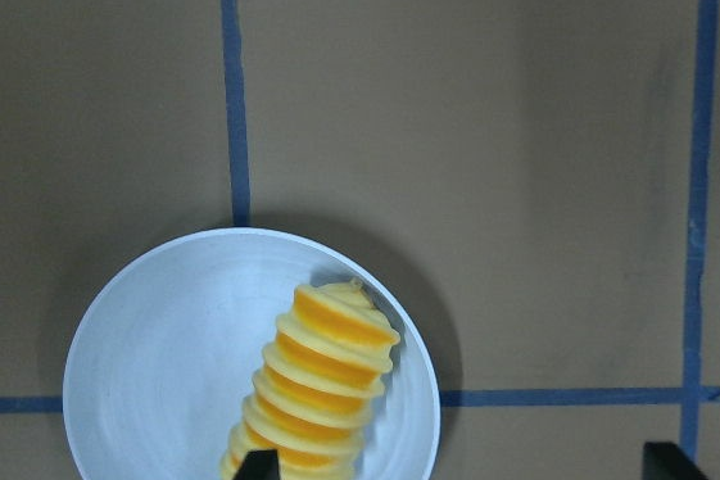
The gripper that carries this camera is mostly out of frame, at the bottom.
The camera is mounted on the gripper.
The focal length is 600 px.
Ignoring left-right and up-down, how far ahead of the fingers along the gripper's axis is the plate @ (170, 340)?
around 17.2cm

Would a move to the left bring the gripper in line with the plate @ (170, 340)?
yep

